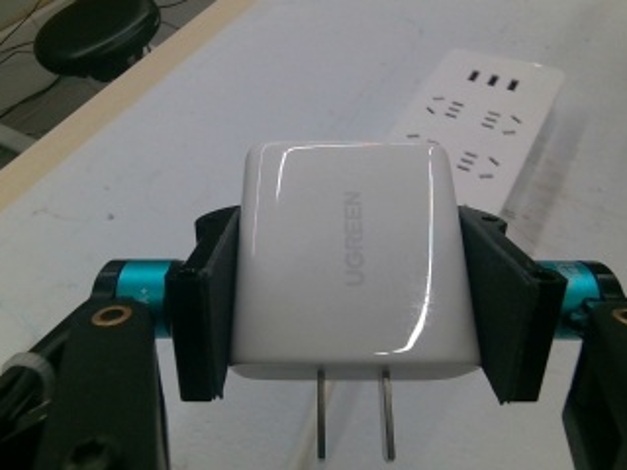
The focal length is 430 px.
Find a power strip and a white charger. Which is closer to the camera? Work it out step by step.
Power strip: at (479, 108), depth ≈ 29.0 cm
White charger: at (355, 302), depth ≈ 7.8 cm
Comparison: 7.8 < 29.0
Answer: white charger
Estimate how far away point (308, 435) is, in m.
0.215
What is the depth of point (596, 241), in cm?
25.4
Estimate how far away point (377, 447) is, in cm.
20.8
